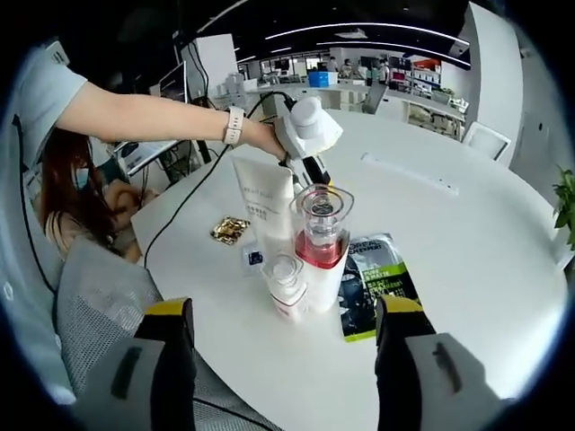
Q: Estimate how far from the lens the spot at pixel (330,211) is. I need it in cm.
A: Looks like 11.7 cm.
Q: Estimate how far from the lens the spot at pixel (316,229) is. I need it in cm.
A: 12.7 cm or so.
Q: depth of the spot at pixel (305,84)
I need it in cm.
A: 249.6 cm or so.
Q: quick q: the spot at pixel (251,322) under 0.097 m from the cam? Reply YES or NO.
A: NO.
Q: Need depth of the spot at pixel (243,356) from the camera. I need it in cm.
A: It's roughly 18.2 cm from the lens.
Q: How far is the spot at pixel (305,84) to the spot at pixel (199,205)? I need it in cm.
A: Around 297.2 cm, point to point.
